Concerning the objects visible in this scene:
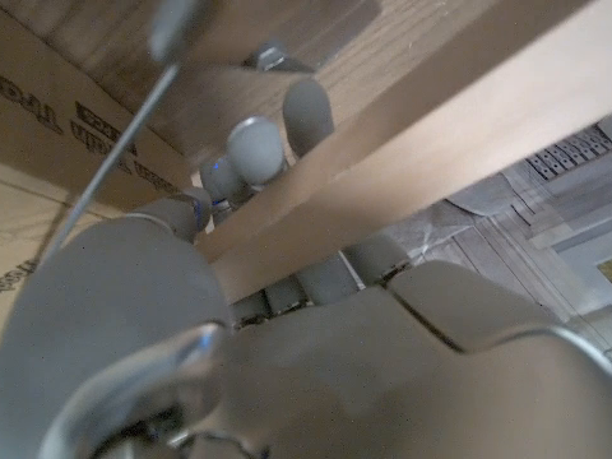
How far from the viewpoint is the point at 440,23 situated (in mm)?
191

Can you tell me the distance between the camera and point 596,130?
50.3 cm

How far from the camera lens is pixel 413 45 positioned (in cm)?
19.7

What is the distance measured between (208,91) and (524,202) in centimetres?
50.7

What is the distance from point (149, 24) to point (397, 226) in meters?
0.480

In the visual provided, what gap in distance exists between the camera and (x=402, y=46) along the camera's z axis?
7.64 inches

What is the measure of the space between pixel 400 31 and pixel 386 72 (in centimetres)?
2.6

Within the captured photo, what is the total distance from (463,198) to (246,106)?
447 millimetres

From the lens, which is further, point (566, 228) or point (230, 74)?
point (566, 228)

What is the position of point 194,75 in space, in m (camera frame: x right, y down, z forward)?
(-0.061, -0.076, 0.148)

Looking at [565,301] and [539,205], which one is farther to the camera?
[539,205]

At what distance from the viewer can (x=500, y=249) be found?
1.542 ft

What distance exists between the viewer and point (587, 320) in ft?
1.338

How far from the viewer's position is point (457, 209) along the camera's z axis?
51.4cm

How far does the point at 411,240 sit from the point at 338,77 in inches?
14.79

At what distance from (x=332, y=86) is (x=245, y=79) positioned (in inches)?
2.43

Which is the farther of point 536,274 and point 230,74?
point 536,274

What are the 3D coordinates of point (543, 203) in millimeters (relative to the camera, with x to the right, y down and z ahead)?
(345, -35, 481)

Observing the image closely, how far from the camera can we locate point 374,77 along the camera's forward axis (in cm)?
20.7

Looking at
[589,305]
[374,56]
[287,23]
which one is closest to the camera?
[287,23]

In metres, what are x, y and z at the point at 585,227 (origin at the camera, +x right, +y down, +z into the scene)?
(0.376, -0.001, 0.453)

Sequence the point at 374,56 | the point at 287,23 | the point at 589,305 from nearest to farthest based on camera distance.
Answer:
the point at 287,23
the point at 374,56
the point at 589,305

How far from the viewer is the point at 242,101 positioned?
0.178 metres
